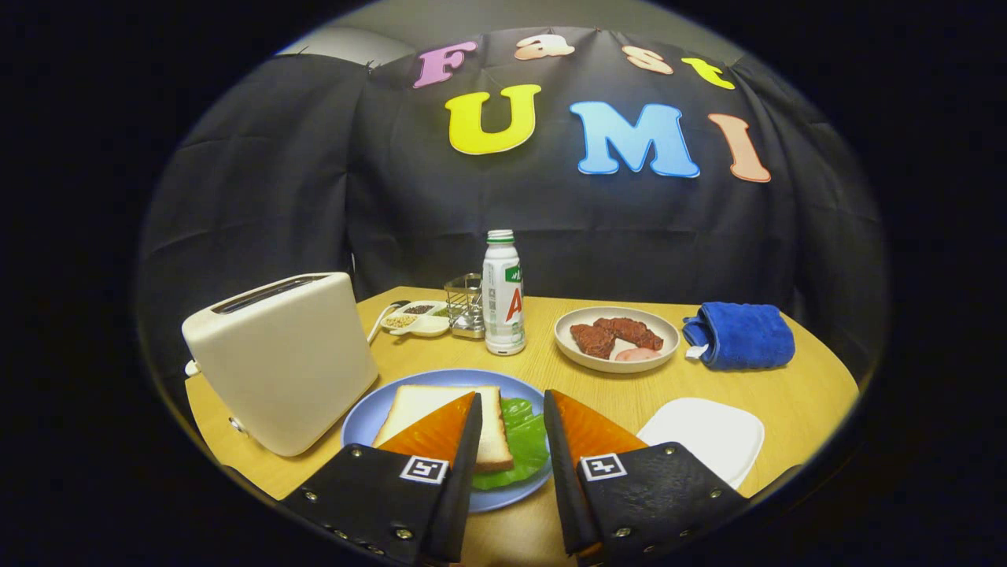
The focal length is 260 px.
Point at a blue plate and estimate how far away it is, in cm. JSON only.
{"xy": [369, 409], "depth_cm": 22.2}
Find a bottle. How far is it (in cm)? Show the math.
Location: (503, 294)
Edges: (482, 294), (522, 291)
Span in the image = sqrt((522 - 482)^2 + (294 - 291)^2) = 40 px
Physical span ≈ 5.8 cm
Depth = focal length * physical span / span in the image = 260 * 5.8 / 40 = 37.7 cm
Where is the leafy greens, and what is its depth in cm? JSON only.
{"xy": [523, 441], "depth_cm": 18.5}
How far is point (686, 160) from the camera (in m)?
0.507
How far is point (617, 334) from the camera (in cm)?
40.8
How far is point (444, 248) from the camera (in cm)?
79.8
